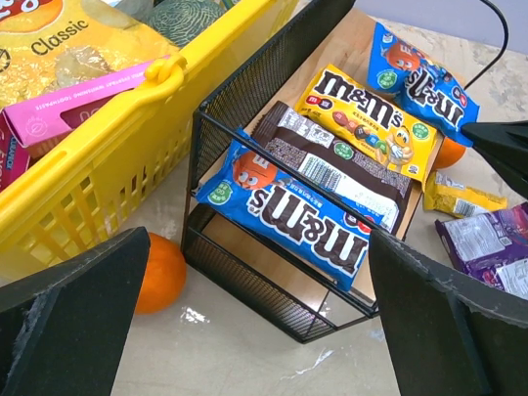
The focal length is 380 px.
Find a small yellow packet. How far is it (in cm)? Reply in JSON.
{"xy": [446, 196], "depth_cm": 52.4}
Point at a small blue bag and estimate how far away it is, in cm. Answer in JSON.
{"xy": [248, 191], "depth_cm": 25.4}
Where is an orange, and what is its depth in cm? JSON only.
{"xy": [166, 269], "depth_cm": 33.8}
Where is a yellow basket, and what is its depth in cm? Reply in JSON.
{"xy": [47, 198], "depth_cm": 17.1}
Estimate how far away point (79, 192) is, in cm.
23.2
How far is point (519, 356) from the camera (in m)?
0.061
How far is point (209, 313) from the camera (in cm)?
38.7
